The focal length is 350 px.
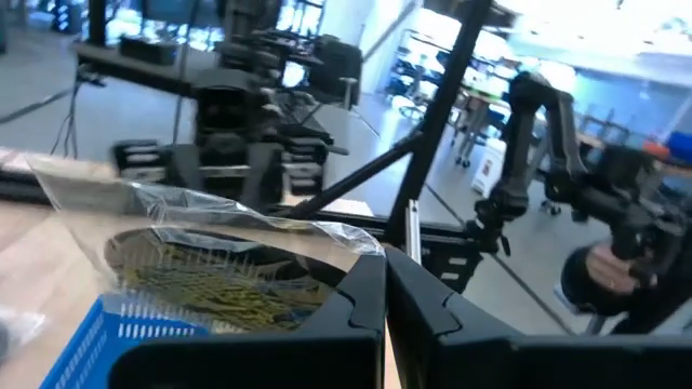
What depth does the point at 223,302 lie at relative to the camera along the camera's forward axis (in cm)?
13.7

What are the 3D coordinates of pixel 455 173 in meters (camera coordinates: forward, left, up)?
(4.214, -1.286, 0.293)

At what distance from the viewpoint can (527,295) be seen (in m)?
2.178

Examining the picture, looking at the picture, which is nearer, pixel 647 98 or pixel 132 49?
pixel 132 49

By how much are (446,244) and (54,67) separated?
4.653m

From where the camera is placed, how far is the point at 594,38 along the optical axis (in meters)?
3.961

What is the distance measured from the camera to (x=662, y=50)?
3574mm

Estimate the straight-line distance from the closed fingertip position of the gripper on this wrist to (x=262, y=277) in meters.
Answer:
0.050

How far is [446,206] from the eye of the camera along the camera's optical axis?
3.186 metres

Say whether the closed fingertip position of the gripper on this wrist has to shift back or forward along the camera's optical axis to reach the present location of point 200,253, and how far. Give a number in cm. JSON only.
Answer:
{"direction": "forward", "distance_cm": 2.3}

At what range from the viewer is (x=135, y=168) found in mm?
296

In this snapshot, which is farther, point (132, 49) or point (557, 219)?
point (557, 219)

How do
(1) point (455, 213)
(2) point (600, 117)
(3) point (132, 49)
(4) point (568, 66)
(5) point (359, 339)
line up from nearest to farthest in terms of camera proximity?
1. (5) point (359, 339)
2. (3) point (132, 49)
3. (1) point (455, 213)
4. (2) point (600, 117)
5. (4) point (568, 66)

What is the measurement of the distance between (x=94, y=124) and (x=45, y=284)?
2.885m

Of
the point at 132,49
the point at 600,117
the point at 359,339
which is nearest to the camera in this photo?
the point at 359,339

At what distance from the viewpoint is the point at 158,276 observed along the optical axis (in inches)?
5.39

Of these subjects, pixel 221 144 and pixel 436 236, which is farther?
pixel 436 236

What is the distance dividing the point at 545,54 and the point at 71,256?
5162 millimetres

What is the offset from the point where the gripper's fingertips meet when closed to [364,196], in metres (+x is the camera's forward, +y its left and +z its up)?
(2.626, -0.115, 0.032)

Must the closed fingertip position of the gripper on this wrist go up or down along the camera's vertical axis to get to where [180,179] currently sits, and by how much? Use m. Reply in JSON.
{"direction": "up", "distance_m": 0.033}

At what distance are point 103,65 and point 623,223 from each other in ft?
3.906

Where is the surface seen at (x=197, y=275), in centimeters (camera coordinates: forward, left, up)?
(13.5, 5.9, -3.0)

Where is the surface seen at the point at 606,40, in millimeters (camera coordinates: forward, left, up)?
(3888, -2886, 1766)

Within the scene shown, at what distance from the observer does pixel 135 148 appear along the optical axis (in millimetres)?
296

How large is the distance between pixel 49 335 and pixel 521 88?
2.700ft

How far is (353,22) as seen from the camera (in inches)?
179.33

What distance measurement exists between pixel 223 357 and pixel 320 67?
3.706 metres
